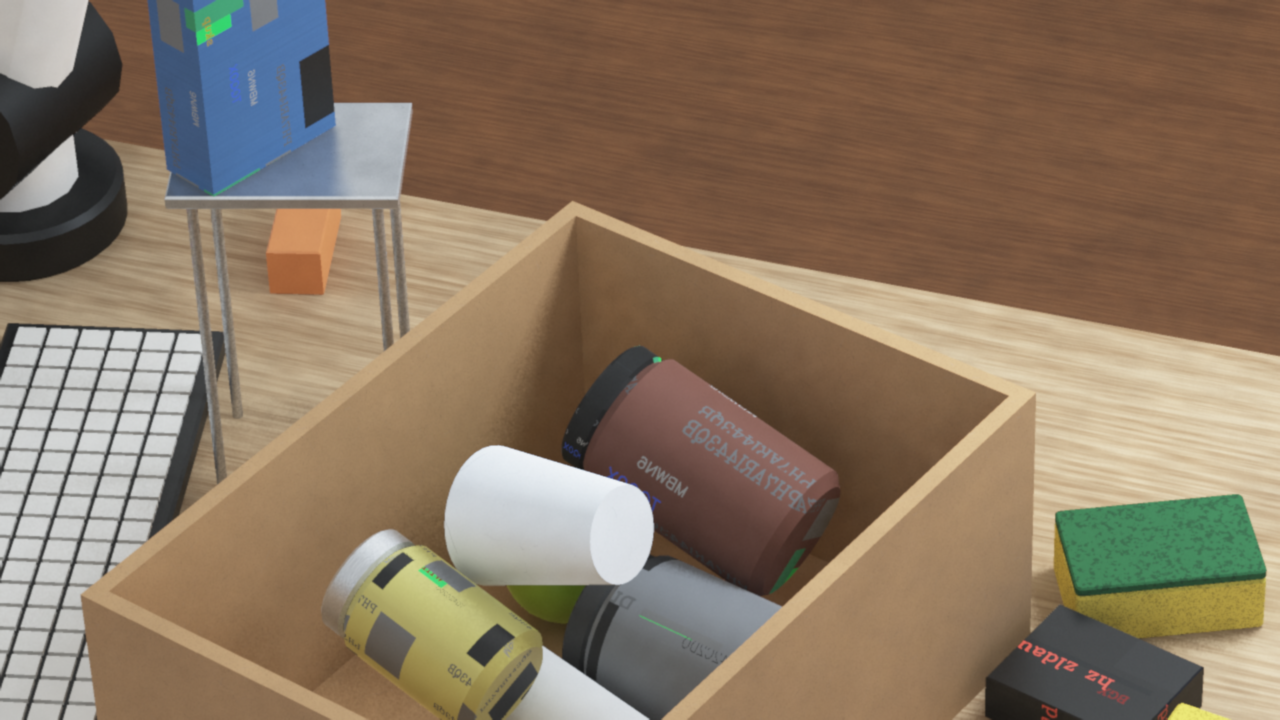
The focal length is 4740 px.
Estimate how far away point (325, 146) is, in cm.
255.9
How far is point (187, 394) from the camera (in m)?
2.711
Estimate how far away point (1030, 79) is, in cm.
420.8
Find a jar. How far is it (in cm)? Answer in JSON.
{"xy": [432, 630], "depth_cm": 235.6}
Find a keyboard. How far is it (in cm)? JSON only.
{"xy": [84, 486], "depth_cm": 264.5}
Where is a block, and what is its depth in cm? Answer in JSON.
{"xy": [301, 250], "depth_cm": 279.0}
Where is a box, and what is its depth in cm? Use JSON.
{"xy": [1089, 675], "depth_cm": 247.6}
